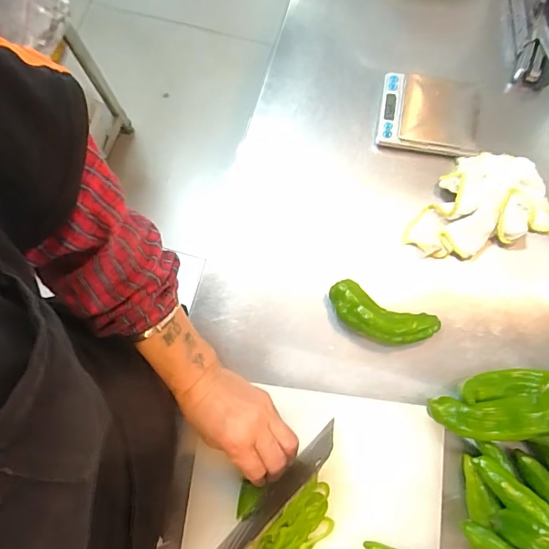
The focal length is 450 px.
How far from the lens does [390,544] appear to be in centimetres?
46.1

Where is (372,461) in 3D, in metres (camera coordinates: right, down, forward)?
(0.107, 0.203, 0.488)

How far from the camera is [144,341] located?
0.398m

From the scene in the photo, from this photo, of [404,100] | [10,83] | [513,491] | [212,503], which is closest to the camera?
[10,83]

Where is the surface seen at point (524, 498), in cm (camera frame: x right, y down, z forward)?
(23.8, 21.3, 42.6)

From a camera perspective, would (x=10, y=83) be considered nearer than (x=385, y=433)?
Yes

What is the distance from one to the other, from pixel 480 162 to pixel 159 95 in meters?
1.307

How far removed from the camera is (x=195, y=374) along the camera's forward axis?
0.428 meters

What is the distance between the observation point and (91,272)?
329 mm

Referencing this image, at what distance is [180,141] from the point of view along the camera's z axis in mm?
1582

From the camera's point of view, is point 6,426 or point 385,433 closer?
point 6,426

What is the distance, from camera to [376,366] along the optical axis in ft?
1.703

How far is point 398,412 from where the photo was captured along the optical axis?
49.6cm

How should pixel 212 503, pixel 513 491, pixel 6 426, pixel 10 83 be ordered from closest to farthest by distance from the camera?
1. pixel 6 426
2. pixel 10 83
3. pixel 513 491
4. pixel 212 503

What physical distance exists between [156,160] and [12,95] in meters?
1.428

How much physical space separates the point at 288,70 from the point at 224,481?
0.522m

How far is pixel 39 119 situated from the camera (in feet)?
0.803

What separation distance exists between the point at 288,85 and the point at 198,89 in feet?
3.435

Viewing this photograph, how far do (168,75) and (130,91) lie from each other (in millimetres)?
143

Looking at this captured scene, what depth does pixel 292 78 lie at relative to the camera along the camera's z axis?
598 millimetres

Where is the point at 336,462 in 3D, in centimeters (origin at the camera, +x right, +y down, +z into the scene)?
(6.8, 20.6, 49.2)

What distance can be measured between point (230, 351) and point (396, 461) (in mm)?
219
